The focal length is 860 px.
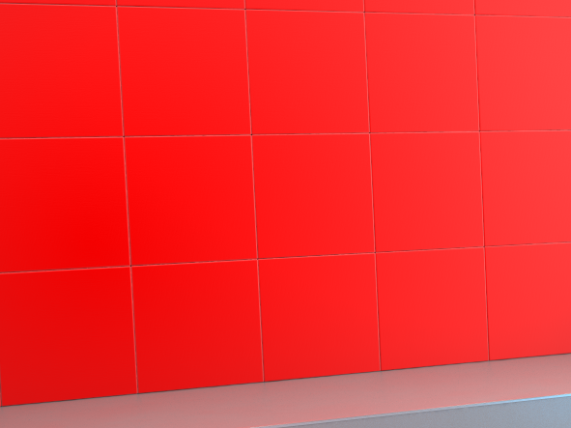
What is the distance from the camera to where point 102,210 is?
3336 millimetres

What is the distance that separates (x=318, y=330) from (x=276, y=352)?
0.19 meters

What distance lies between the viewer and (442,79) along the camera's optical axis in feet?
12.0

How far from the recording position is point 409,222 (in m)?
3.61

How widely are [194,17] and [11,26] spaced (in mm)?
684

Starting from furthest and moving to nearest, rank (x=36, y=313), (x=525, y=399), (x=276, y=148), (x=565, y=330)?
(x=565, y=330) → (x=276, y=148) → (x=36, y=313) → (x=525, y=399)

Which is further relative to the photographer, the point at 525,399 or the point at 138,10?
the point at 138,10

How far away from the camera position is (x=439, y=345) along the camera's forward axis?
3.62 meters

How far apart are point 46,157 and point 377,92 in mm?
1348

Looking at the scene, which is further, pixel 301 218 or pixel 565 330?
pixel 565 330

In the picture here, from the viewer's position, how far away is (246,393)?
10.6 ft

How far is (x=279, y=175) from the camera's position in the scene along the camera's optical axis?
349 cm

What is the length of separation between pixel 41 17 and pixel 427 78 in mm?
1562

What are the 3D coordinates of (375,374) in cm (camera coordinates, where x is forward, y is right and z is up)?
(349, 37, -66)

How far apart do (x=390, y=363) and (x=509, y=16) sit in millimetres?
1591

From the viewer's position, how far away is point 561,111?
12.4ft

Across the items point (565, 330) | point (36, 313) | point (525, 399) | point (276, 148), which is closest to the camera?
point (525, 399)

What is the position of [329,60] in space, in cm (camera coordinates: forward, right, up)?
(356, 18, 63)

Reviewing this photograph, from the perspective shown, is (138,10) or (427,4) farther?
(427,4)

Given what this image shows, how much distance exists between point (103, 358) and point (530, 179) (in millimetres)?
1964

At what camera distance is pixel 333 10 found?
3.57 meters

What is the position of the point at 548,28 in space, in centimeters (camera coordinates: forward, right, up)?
(378, 116, 82)

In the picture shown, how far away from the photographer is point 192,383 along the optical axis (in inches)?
133
